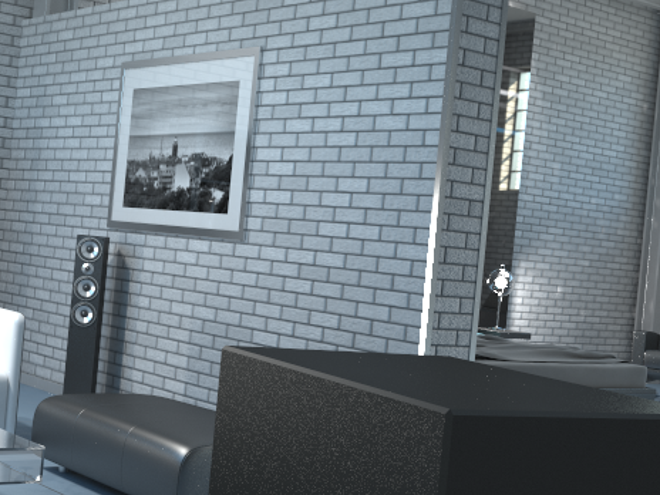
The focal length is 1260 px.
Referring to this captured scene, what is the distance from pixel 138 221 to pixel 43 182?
1376mm

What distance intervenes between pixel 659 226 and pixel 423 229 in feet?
27.1

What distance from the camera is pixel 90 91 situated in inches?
318

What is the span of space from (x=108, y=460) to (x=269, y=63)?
93.7 inches

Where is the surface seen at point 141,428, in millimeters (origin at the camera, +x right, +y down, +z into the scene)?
(-743, 717, 4996)

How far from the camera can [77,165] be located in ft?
26.8

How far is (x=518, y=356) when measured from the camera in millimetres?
9206

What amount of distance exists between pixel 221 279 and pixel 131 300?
3.16ft

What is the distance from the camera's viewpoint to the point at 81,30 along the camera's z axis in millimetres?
8245

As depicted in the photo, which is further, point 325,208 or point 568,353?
point 568,353

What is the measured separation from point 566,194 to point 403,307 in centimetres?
735

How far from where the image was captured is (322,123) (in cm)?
613

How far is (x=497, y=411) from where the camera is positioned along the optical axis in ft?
1.74

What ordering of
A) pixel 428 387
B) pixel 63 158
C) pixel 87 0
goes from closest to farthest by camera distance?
1. pixel 428 387
2. pixel 63 158
3. pixel 87 0

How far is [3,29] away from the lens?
29.3 feet

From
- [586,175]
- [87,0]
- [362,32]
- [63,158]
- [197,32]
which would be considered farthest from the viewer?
[586,175]

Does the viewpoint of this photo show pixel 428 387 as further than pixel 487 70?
No

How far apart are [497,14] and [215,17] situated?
6.44 ft

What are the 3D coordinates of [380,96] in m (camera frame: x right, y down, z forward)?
(0.23, -0.69, 5.80)

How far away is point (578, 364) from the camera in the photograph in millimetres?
9211

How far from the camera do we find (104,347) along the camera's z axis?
7700 millimetres

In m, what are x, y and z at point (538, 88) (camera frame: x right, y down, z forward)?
(2.03, -1.54, 12.23)

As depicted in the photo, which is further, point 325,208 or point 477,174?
point 325,208
